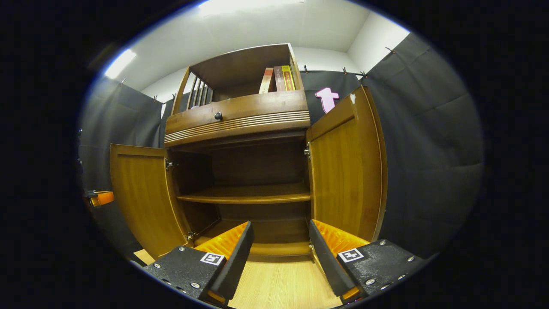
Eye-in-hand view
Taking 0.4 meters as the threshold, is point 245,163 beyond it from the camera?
yes

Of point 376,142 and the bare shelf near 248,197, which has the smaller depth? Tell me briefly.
Looking at point 376,142 and the bare shelf near 248,197, the camera sits closer to point 376,142.

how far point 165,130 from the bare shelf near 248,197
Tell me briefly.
The real-world distance between point 165,130 and the bare shelf near 248,197 is approximately 0.492 meters.

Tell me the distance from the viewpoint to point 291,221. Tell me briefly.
In this image, the depth of point 291,221 is roughly 0.809 meters.

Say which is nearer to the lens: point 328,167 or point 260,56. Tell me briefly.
Of the two, point 328,167 and point 260,56, the one nearest the camera is point 328,167.

